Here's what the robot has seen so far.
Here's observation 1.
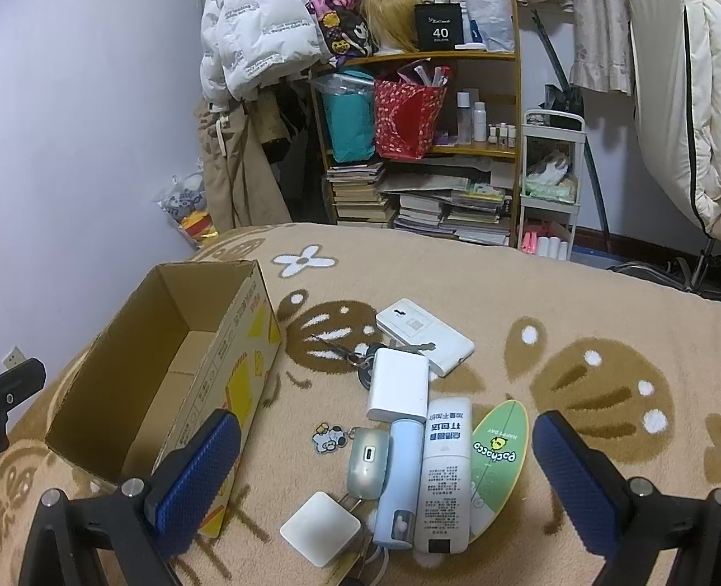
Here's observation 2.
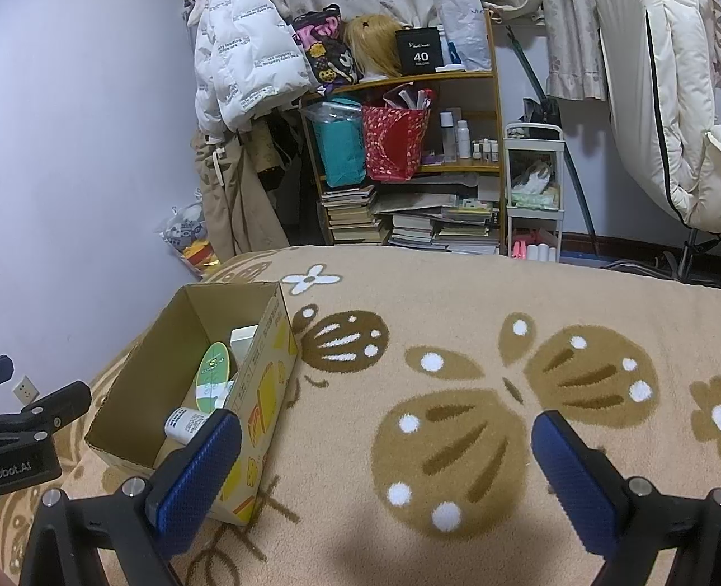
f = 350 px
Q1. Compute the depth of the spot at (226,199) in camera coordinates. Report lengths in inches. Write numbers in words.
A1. Forty-seven inches

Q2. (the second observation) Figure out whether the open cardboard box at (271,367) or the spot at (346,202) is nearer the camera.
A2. The open cardboard box at (271,367)

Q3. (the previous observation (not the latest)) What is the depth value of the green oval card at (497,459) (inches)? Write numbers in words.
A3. Nine inches

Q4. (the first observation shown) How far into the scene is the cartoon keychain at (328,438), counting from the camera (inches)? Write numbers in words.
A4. Eleven inches

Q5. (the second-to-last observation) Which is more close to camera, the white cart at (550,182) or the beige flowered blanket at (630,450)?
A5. The beige flowered blanket

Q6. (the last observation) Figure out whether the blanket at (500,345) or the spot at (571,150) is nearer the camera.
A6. The blanket at (500,345)

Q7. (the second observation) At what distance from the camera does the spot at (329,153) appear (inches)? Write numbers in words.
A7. Forty-four inches

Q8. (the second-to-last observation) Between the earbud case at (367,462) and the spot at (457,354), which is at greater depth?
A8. The spot at (457,354)

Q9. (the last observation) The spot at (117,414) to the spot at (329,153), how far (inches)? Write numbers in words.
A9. Forty-one inches

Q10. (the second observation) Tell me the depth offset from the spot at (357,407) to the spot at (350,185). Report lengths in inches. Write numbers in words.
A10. Thirty-four inches

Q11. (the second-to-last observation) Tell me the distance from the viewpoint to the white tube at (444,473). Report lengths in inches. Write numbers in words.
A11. Nine inches

